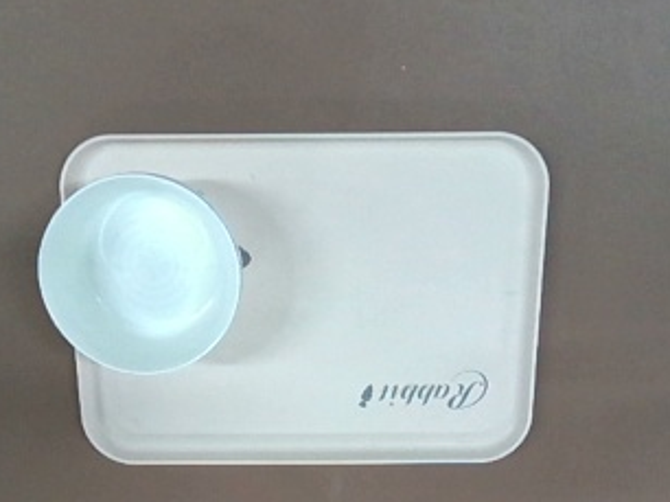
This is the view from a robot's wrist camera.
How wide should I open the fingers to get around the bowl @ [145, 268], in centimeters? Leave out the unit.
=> 12.0
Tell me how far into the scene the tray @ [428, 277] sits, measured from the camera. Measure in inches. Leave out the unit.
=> 21.9
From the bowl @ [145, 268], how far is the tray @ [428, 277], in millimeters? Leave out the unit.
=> 183
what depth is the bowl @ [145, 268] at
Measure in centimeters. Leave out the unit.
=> 53.9
